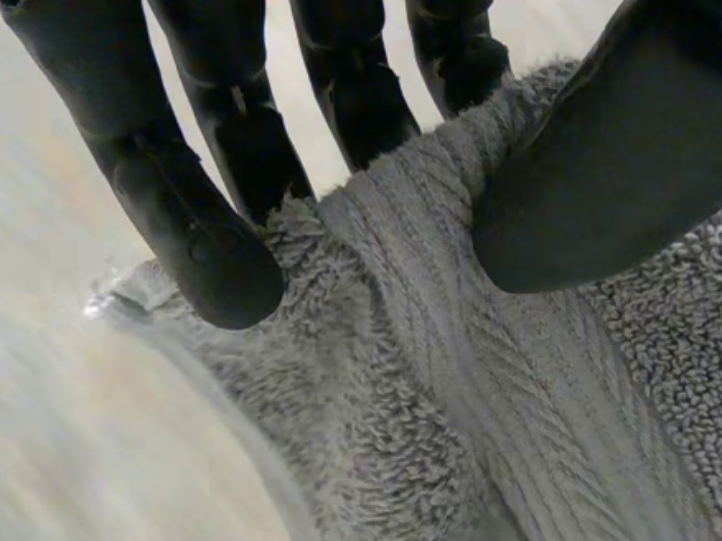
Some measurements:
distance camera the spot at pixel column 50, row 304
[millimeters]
548 mm.

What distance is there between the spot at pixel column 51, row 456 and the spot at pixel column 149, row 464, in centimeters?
7.6 cm.

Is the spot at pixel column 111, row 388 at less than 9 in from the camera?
No.

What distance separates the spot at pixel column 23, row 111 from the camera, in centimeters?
57.4 cm.

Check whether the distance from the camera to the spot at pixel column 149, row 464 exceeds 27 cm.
Yes.

